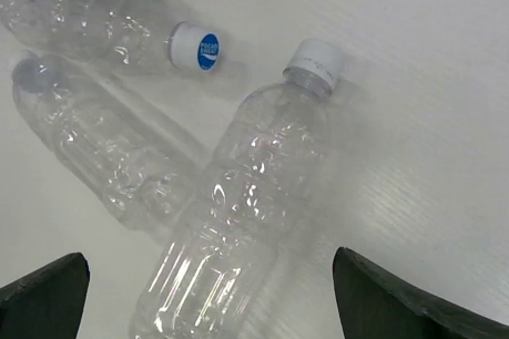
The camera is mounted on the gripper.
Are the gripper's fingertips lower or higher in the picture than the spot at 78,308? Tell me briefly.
The gripper's fingertips are higher in the picture.

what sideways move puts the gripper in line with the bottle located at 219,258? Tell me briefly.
From here, 0.2 cm right.

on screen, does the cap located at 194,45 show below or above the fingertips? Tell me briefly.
In the camera image, the cap located at 194,45 is above the fingertips.

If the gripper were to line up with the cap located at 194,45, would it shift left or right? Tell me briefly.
Left, judging by the image.

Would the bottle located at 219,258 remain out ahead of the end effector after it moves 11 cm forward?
Nope

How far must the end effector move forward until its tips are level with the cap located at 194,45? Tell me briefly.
18.8 cm from the fingertips.

